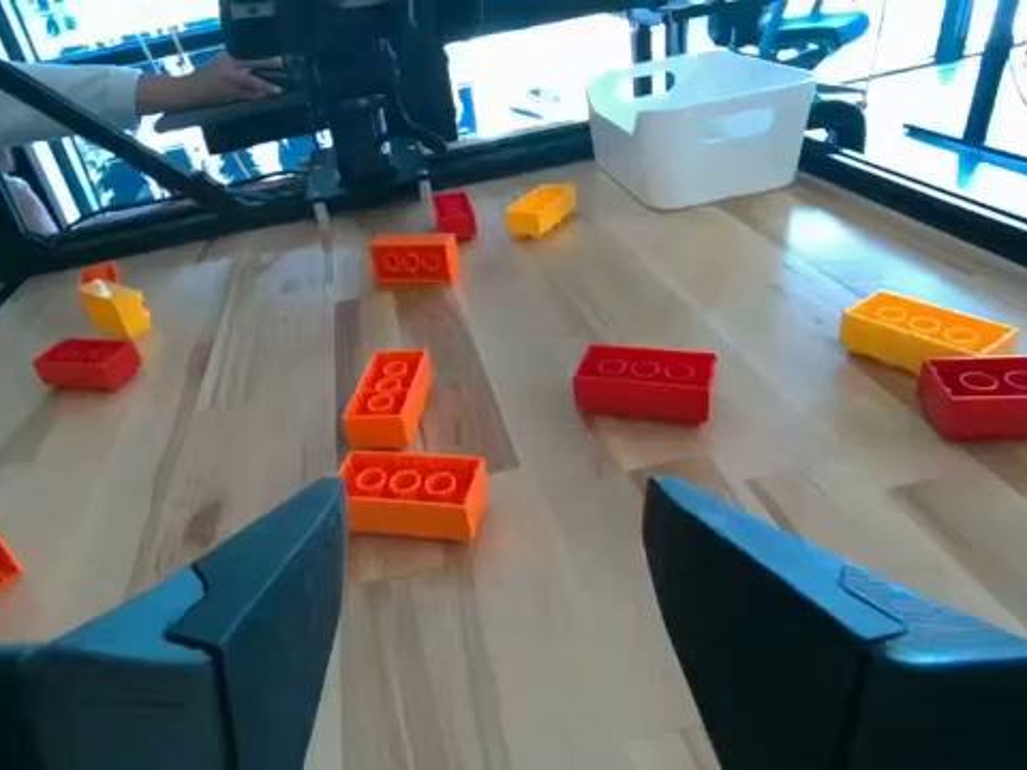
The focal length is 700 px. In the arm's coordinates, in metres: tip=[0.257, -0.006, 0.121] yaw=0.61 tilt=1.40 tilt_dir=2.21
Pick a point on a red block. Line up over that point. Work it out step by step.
Red block: pixel (1006, 396)
Where the gripper would land: below the image
Error right in the image ≈ 0.205 m
Error up in the image ≈ 0.154 m
Image right, in the arm's axes = (cos(yaw), sin(yaw)) = (cos(0.61), sin(0.61)) = (0.820, 0.573)
Image up, in the arm's axes = (-sin(yaw), cos(yaw)) = (-0.573, 0.820)
Move = error right × image right + error up × image up = 0.205 × (0.820, 0.573) + 0.154 × (-0.573, 0.820) = (0.080, 0.244) m
New position = tip + move = (0.257, -0.006) + (0.080, 0.244) = (0.337, 0.238) m
Distance to move = √(0.080² + 0.244²) = 0.257 m
Already lined up (within 0.02 m)? 0.257 ≥ 0.02, so no
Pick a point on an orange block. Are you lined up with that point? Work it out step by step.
Orange block: pixel (416, 493)
Where the gripper would land: below the image
Error right in the image ≈ -0.039 m
Error up in the image ≈ 0.148 m
Image right, in the arm's axes = (cos(yaw), sin(yaw)) = (cos(0.61), sin(0.61)) = (0.820, 0.573)
Image up, in the arm's axes = (-sin(yaw), cos(yaw)) = (-0.573, 0.820)
Move = error right × image right + error up × image up = -0.039 × (0.820, 0.573) + 0.148 × (-0.573, 0.820) = (-0.117, 0.099) m
New position = tip + move = (0.257, -0.006) + (-0.117, 0.099) = (0.140, 0.093) m
Distance to move = √((-0.117)² + 0.099²) = 0.153 m
Lined up (within 0.02 m)? 0.153 ≥ 0.02, so no
